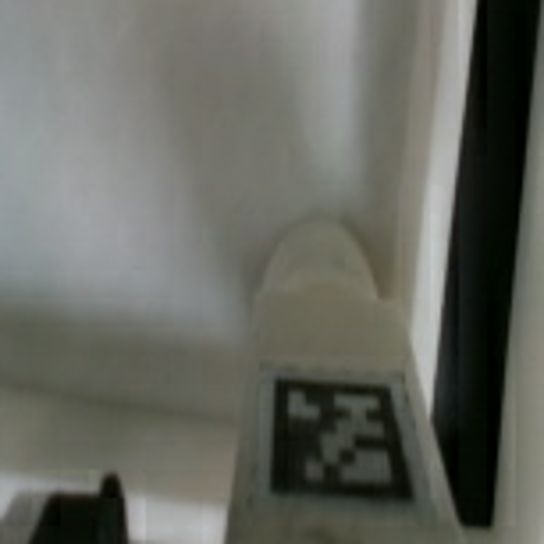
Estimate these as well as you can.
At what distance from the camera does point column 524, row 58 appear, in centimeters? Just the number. 14.3
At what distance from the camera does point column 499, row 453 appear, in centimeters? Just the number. 15.9
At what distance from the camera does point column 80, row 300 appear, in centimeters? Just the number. 15.2
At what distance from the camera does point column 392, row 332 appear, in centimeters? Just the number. 10.8
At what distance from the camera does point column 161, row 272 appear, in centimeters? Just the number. 15.1
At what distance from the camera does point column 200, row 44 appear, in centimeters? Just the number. 14.3
